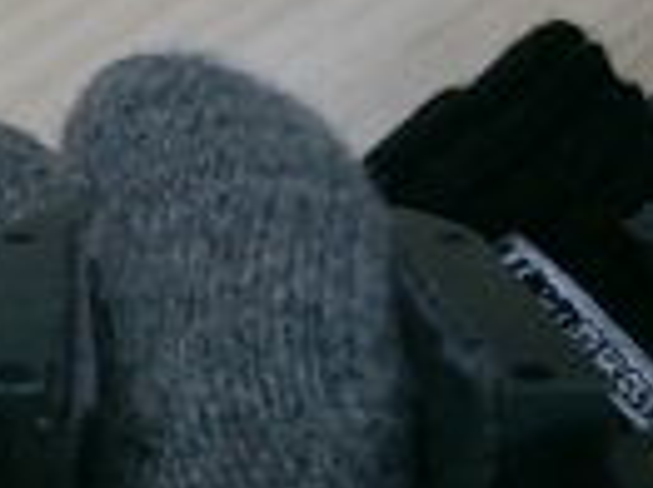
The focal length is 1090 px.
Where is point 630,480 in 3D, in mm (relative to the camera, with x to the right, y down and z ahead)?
(19, 15, 74)

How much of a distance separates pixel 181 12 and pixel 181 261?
0.15 meters

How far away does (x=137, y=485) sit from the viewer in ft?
0.27

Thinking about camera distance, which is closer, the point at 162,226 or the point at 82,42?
the point at 162,226

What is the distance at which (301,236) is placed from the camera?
0.09 meters

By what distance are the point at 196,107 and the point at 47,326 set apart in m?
0.03

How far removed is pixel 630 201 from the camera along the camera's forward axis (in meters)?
0.19

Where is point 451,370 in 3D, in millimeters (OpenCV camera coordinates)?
(9, 10, 85)

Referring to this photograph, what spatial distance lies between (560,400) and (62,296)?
38mm

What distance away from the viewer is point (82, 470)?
0.269 feet

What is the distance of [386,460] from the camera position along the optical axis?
8.6cm

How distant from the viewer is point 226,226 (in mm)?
91

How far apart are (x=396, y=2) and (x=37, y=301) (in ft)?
0.56

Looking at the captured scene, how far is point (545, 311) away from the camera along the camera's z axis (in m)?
0.09

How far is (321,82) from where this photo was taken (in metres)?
0.23

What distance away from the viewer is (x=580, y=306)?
184 millimetres

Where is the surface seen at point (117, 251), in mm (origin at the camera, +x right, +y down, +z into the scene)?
(-18, 1, 91)

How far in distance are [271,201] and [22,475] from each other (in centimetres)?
3.2

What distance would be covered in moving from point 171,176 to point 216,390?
2.0 cm
